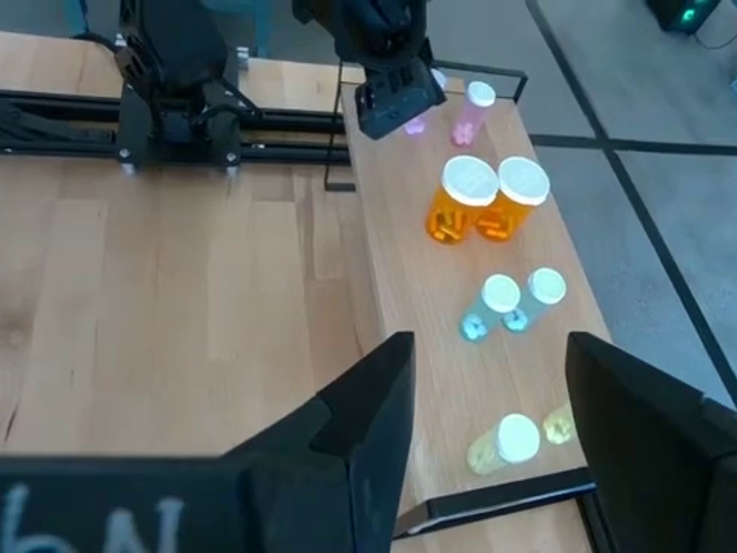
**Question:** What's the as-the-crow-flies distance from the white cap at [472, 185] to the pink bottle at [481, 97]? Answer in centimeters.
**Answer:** It's about 11.8 centimeters.

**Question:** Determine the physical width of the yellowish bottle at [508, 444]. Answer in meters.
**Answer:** I'd put it at 0.023 meters.

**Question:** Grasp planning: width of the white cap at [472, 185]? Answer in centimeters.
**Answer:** Close to 4.5 centimeters.

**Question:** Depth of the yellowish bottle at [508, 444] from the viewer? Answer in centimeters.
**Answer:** Maybe 29.0 centimeters.

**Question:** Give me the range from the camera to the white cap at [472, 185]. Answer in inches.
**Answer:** About 15.3 inches.

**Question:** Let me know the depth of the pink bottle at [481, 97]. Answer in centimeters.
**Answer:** Close to 46.0 centimeters.

